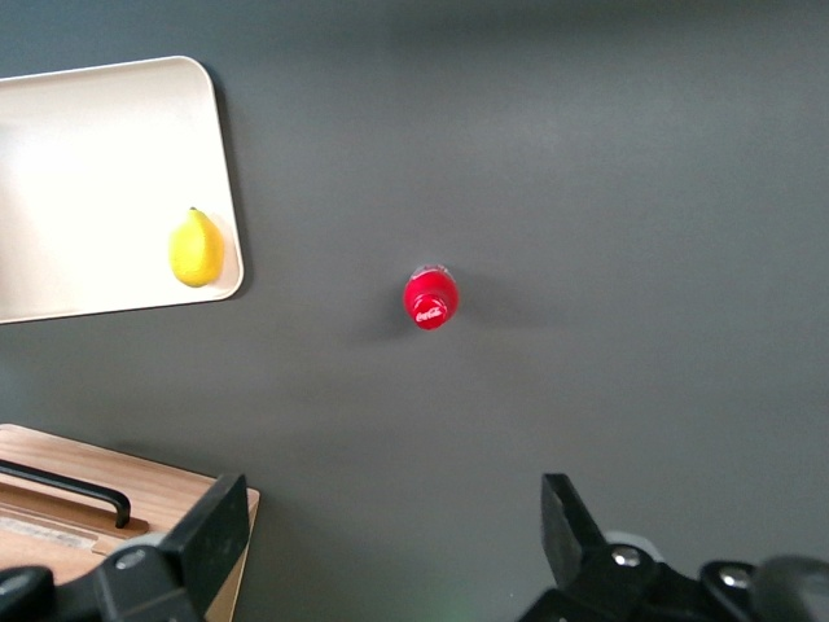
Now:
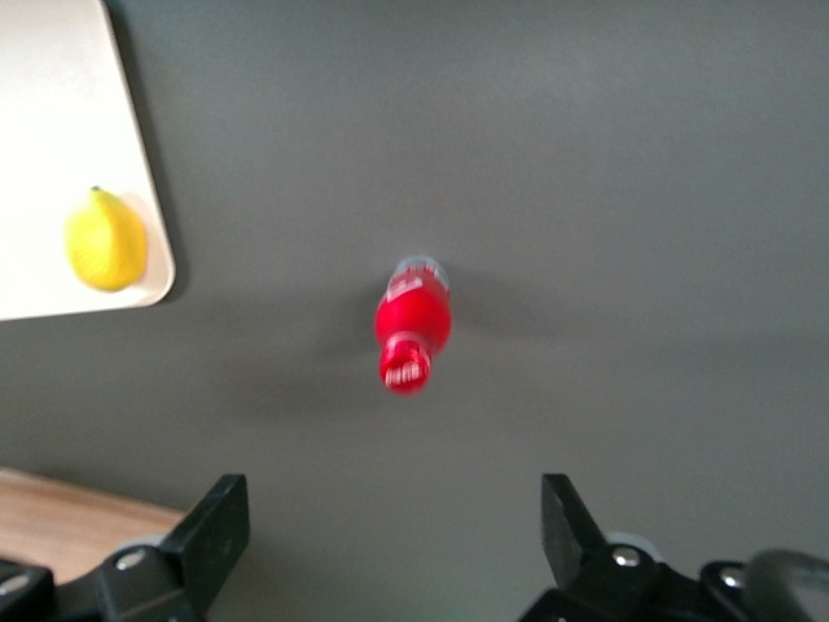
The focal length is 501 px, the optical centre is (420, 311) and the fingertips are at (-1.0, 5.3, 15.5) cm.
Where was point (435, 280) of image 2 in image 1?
[446, 276]
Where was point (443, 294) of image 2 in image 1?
[452, 285]
